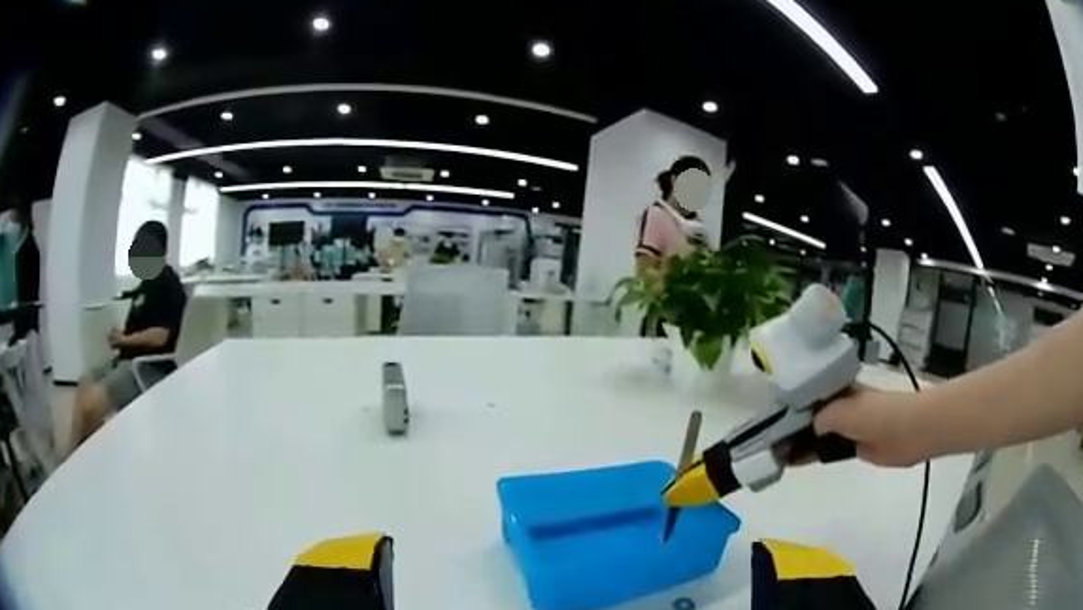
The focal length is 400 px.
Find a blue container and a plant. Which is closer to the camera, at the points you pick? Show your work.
Blue container: at (582, 529), depth ~ 33.1 cm
Plant: at (716, 293), depth ~ 68.7 cm
Comparison: 33.1 < 68.7
Answer: blue container
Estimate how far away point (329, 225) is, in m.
4.214
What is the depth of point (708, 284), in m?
0.714
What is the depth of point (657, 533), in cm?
33.4
